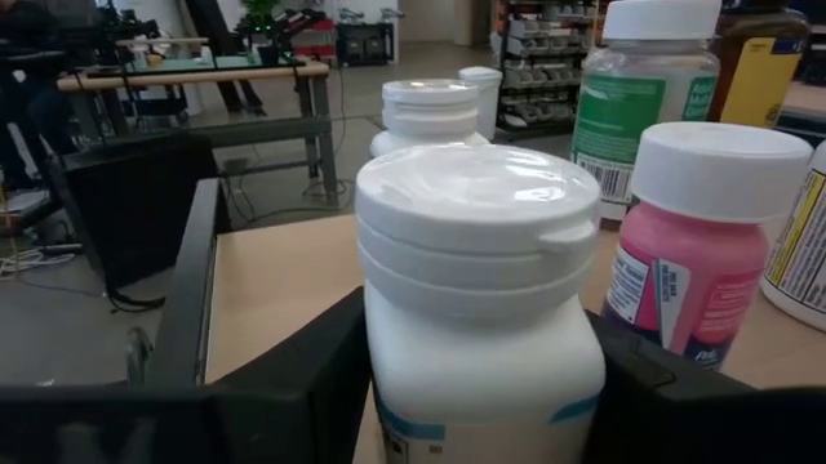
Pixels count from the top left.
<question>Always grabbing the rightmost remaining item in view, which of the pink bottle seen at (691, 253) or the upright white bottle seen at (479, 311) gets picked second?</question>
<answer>the upright white bottle</answer>
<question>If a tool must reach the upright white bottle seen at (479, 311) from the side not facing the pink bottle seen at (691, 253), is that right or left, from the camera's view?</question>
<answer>left</answer>
